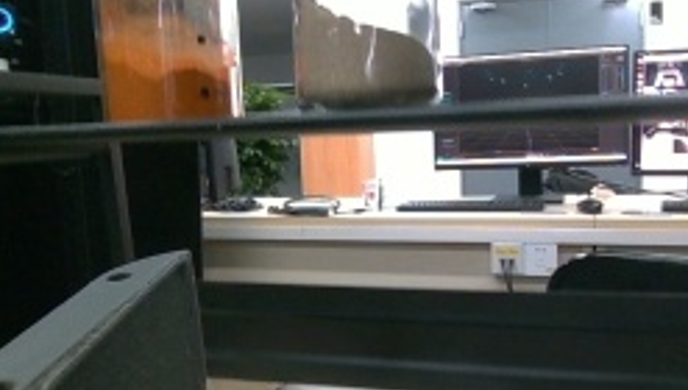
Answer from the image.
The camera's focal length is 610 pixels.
Which of the surface at (594, 149) and the surface at (324, 165) is at the front, depth-wise?

The surface at (594, 149).

Kindly provide the distance between the surface at (594, 149) and the surface at (575, 352). Roughly is fine. Don't use digits.

One hundred sixty-two centimetres.

Is the surface at (608, 73) located more distant from the camera compared to the surface at (575, 352)?

Yep.

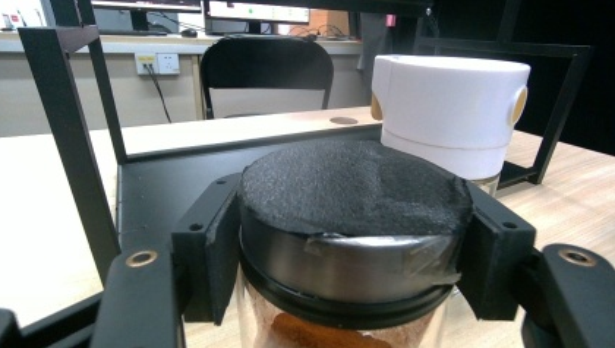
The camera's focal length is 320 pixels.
Which of the surface at (355, 47) and the surface at (38, 103) is at the front, depth-wise?

The surface at (38, 103).

Kindly provide the distance between the surface at (214, 48) and the surface at (38, 103). Roughly is fine. Don't use digits.

Seventy-seven centimetres.

Is the surface at (378, 323) located more distant from the camera compared to the surface at (333, 92)?

Nope.

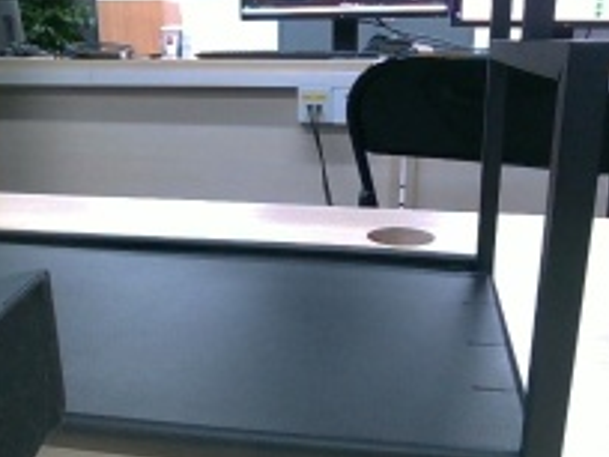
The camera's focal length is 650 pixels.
Which of the surface at (389, 183) and the surface at (541, 446) is at the front, depth-wise?

The surface at (541, 446).

Kindly provide the distance between the surface at (389, 183) and the surface at (117, 88). Roughly is fine. Don't use digits.

Seventy-three centimetres.

Is the surface at (37, 73) located more distant from the camera compared to the surface at (544, 327)?

Yep.

